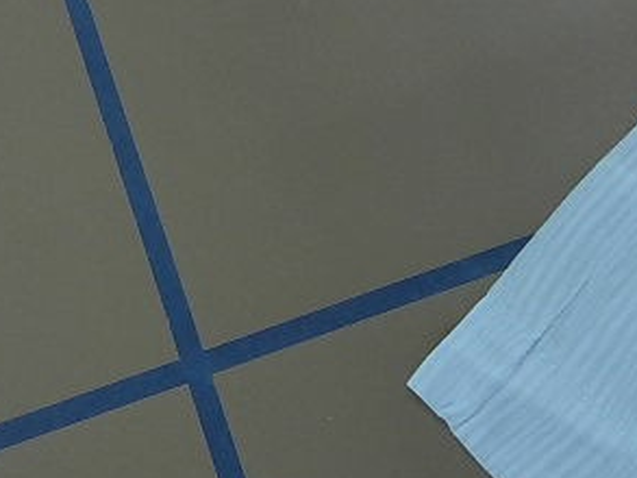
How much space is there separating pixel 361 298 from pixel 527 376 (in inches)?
2.80

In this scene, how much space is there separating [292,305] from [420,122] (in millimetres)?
97

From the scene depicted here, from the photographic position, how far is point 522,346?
0.412 metres

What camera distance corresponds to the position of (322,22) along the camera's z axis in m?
0.451

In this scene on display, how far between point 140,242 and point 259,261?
0.051 m

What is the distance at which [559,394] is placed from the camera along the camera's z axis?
1.336 feet

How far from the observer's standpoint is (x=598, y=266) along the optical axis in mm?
422

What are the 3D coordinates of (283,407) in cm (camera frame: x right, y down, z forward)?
(-1.4, 6.6, 40.5)

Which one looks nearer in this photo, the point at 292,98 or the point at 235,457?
the point at 235,457

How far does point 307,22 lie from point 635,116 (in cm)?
14.8

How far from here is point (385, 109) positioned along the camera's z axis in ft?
1.445

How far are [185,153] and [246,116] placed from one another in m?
0.031

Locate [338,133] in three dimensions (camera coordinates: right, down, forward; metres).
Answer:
(0.008, -0.046, 0.437)

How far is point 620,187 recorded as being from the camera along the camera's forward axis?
431 millimetres

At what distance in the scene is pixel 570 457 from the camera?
40.1 centimetres

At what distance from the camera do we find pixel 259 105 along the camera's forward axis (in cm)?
44.0

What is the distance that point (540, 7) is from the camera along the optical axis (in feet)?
1.493

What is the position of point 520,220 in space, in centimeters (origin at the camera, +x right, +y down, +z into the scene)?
(8.4, -0.8, 42.8)

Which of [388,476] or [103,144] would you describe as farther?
[103,144]

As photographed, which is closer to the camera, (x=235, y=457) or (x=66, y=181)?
(x=235, y=457)
